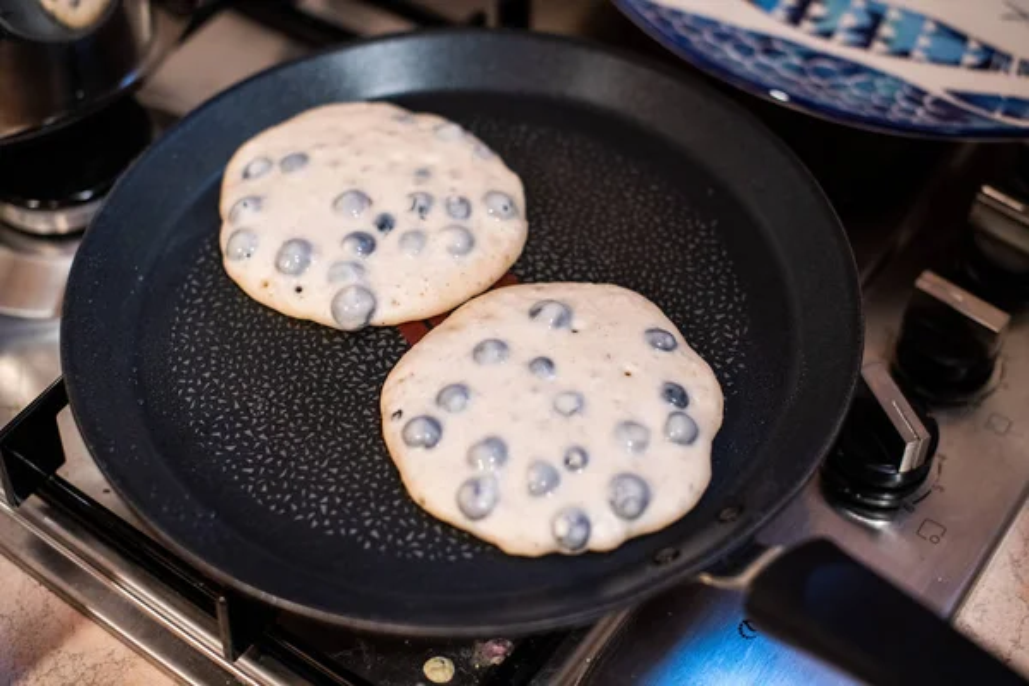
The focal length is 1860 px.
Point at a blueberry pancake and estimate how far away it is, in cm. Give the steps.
Position in the image: (553, 417)
Endpoints: (385, 417), (721, 417)
Size in the image = 721 - 385 = 336 px
True size ≈ 10.8 cm
Depth = focal length × true size / size in the image = 1860 × 10.8 / 336 = 59.8 cm
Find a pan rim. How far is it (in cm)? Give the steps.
Position in the image: (522, 626)
Endpoints: (76, 421), (858, 331)
Size in the image = √((858 - 76)² + (421 - 331)²) = 787 px
True size ≈ 23.5 cm
Depth = focal length × true size / size in the image = 1860 × 23.5 / 787 = 55.5 cm
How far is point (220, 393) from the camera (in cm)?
61.3
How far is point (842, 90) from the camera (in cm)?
66.9
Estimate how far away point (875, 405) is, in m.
0.609
